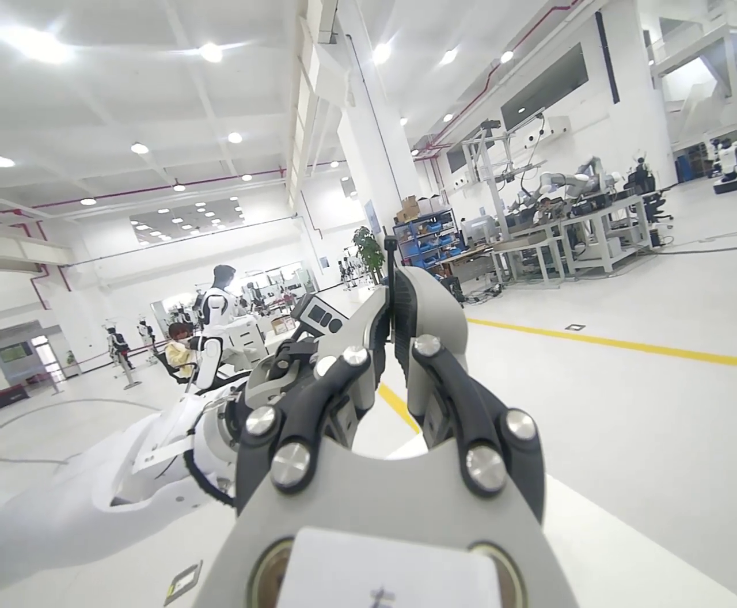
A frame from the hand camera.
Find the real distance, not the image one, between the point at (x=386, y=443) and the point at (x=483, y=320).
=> Just about 188 cm.
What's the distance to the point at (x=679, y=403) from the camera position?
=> 126 cm or so.
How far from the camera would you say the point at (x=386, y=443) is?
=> I'd say 166 cm.
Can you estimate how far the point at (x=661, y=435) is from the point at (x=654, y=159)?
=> It comes to 1105 cm.
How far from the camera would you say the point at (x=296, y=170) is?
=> Estimated at 943 cm.
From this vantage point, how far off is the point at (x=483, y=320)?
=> Somewhere near 304 cm.
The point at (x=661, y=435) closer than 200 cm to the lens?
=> Yes
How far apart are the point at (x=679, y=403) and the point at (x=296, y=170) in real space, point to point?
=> 1065 cm
